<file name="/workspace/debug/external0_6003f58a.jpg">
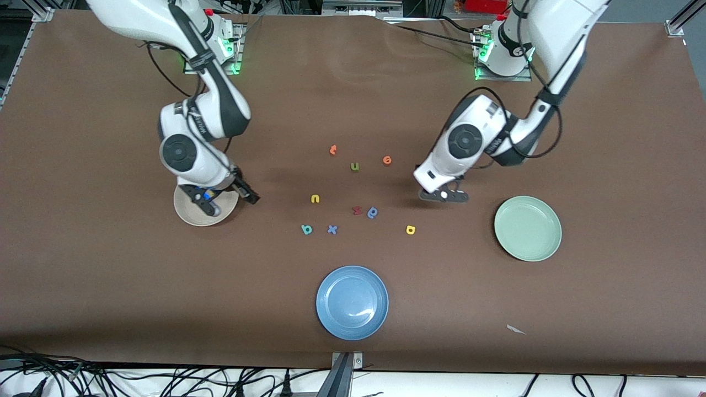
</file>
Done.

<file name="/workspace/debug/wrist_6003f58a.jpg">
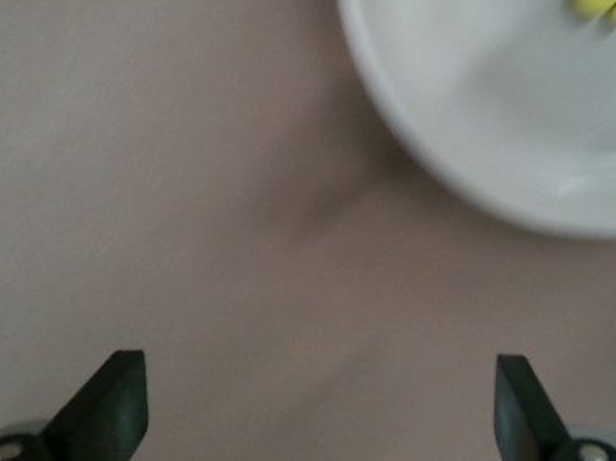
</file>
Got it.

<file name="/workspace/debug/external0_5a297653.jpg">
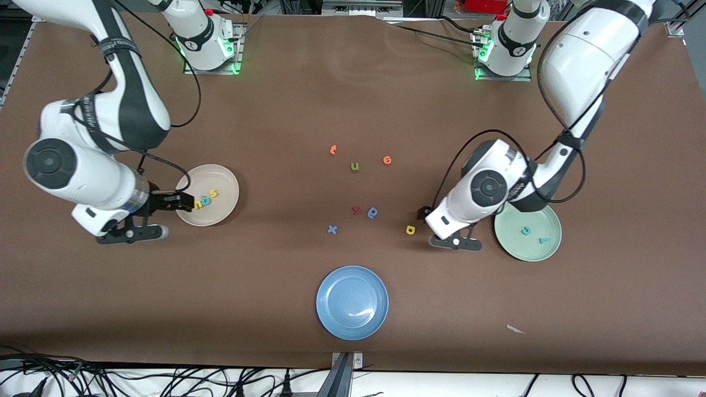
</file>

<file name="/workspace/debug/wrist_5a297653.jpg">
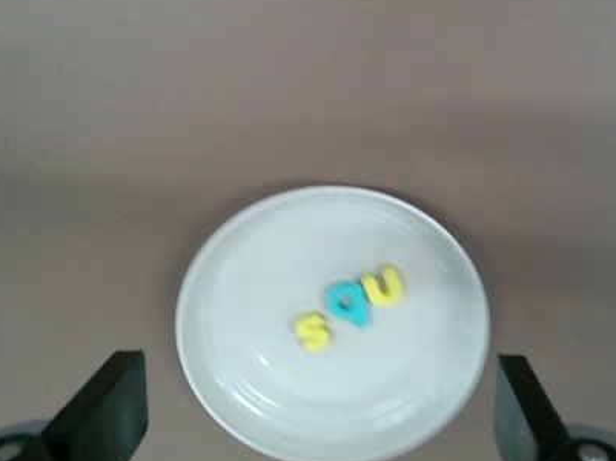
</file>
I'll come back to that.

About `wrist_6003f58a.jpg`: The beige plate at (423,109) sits four inches from the gripper's fingertips.
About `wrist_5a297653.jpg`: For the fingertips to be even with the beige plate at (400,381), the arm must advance nine inches.
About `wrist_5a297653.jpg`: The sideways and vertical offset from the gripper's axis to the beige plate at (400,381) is one inch to the right and five inches down.
